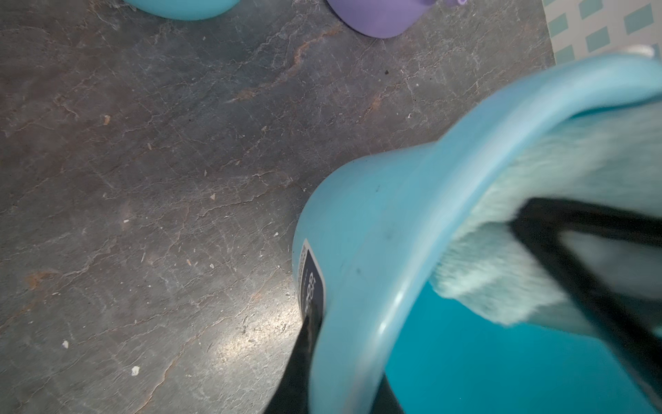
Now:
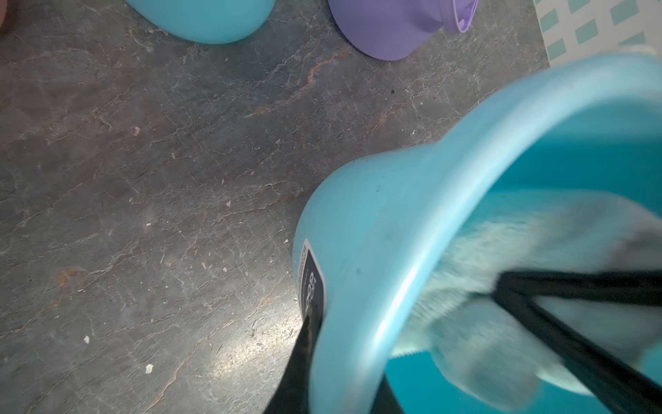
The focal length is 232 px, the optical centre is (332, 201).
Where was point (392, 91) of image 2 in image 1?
[386, 72]
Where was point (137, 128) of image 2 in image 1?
[106, 117]
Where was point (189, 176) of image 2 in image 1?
[168, 168]
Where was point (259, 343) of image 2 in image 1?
[250, 339]
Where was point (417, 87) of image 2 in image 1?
[412, 67]
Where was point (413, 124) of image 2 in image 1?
[409, 107]
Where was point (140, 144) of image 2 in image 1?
[112, 134]
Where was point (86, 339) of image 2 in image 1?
[65, 344]
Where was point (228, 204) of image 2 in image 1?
[212, 197]
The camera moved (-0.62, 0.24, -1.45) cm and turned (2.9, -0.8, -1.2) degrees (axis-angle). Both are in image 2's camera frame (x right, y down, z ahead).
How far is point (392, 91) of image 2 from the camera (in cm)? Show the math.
In image 1: (386, 72)
Lens distortion: small, but non-square pixels can throw off triangulation
Depth ≈ 34.4 cm
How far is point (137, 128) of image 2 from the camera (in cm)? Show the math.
In image 1: (106, 117)
Lens distortion: small
With the camera's turn undone = (106, 117) rotated by (-2.9, 0.8, 1.2) degrees = (118, 127)
Disparity in x = 118 - 137 = -19 px
Pixels from centre = 118 - 332 = -214 px
Depth = (focal length · move right - pixels from centre · move ahead) / disparity = (232 · (-0.62) - (-214) · (-1.45)) / (-19) = (-143.84 - 310.3) / (-19) = -454.14 / (-19) = 23.9 cm
